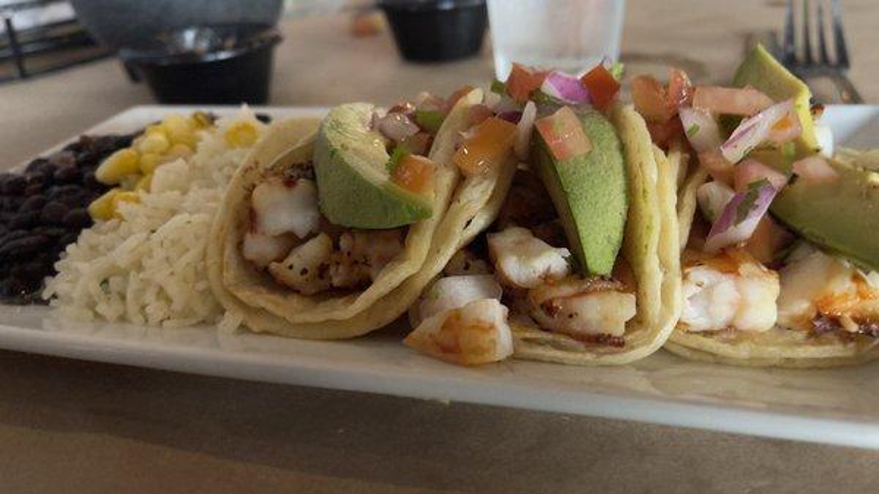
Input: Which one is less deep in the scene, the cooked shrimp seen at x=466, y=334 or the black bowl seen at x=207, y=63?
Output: the cooked shrimp
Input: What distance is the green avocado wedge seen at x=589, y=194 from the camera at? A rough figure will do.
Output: approx. 375 millimeters
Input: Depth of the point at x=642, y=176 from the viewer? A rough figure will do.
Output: approx. 382 millimeters
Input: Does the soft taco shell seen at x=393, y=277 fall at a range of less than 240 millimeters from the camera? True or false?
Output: false
